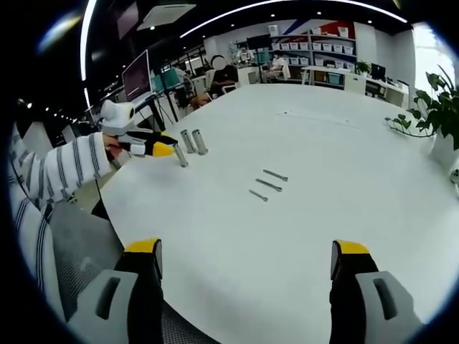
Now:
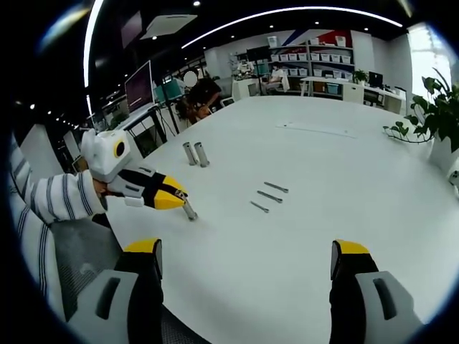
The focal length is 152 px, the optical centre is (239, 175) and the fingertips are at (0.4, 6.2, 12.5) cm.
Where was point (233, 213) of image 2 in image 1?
[231, 202]
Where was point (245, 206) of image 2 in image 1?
[244, 195]
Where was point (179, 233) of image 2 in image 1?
[177, 222]
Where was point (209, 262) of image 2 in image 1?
[207, 252]
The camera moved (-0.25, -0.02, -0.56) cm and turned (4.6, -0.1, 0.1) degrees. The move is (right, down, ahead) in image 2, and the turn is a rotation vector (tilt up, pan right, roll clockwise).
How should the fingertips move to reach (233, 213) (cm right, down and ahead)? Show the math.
In image 1: (231, 202)
Lens distortion: small
Corrected for the turn = (231, 202) rotated by (-4.6, 0.1, -0.1) degrees = (231, 215)
Parallax in x = 231 - 233 = -2 px, too small to triangulate
Depth by eye ≈ 25.2 cm
Right of the camera ≈ -1.0 cm
Down from the camera ≈ 6.5 cm
From the fingertips = (right, down, depth) - fingertips = (-1.0, 6.5, 25.2) - (0.4, 6.2, 12.5) = (-1.4, 0.3, 12.7) cm
Between the fingers? no
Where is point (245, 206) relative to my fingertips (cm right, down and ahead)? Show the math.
In image 1: (244, 195)
Lens distortion: small
Corrected for the turn = (244, 195) rotated by (-4.6, 0.1, -0.1) degrees = (244, 208)
Parallax in y = 208 - 206 = 2 px, too small to triangulate
Depth by eye ≈ 25.9 cm
Right of the camera = (x - centre x) · depth / focal length = (245 - 239) · 25.9 / 152 = 1.0 cm
Down from the camera = (y - centre y) · depth / focal length = (206 - 175) · 25.9 / 152 = 5.3 cm
From the fingertips = (right, down, depth) - fingertips = (1.0, 5.3, 25.9) - (0.4, 6.2, 12.5) = (0.6, -0.9, 13.4) cm
Between the fingers? no
